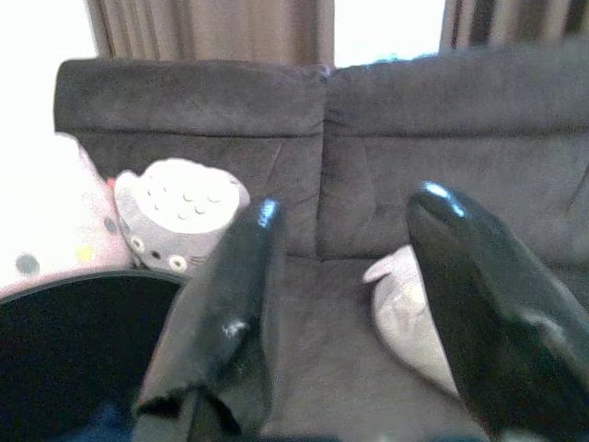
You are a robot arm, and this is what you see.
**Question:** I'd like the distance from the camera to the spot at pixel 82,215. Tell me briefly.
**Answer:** In camera coordinates, the spot at pixel 82,215 has a depth of 78.8 centimeters.

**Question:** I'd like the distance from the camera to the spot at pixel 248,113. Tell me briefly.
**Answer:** In camera coordinates, the spot at pixel 248,113 has a depth of 100.5 centimeters.

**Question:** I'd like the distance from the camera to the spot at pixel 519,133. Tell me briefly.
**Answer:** In camera coordinates, the spot at pixel 519,133 has a depth of 87.4 centimeters.

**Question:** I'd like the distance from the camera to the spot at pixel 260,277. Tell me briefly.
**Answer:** In camera coordinates, the spot at pixel 260,277 has a depth of 6.3 centimeters.

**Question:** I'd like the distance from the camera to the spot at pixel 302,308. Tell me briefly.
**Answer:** In camera coordinates, the spot at pixel 302,308 has a depth of 78.4 centimeters.

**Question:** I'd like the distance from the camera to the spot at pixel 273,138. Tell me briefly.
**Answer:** In camera coordinates, the spot at pixel 273,138 has a depth of 100.8 centimeters.

